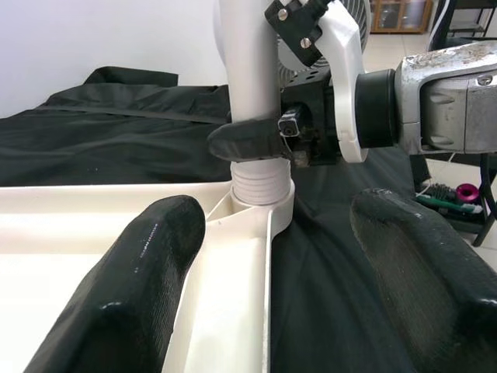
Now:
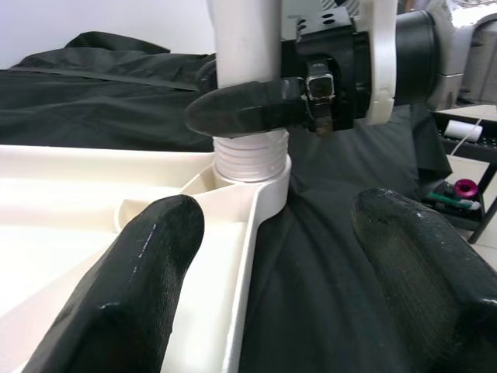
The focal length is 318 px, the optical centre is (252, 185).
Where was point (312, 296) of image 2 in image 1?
[330, 308]
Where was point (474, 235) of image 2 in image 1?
[478, 238]
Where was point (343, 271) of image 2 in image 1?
[355, 285]
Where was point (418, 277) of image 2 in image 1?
on the gripper
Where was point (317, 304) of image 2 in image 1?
[334, 315]
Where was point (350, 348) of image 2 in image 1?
[365, 351]
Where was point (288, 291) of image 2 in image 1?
[309, 305]
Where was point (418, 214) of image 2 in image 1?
on the gripper
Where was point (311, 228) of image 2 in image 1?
[324, 248]
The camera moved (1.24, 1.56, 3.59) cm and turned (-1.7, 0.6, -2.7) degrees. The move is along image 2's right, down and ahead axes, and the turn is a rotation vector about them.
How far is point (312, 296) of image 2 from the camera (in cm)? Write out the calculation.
In image 1: (330, 308)
Lens distortion: small
With the camera's turn undone = (330, 308) rotated by (1.7, -0.6, 2.7) degrees = (320, 300)
Parallax in x = 320 - 312 = 8 px, too small to triangulate
Depth ≈ 19.0 cm
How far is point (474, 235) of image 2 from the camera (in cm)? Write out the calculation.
In image 1: (478, 238)
Lens distortion: small
With the camera's turn undone = (478, 238) rotated by (1.7, -0.6, 2.7) degrees = (469, 238)
Parallax in x = 469 - 474 = -5 px, too small to triangulate
Depth ≈ 94.3 cm
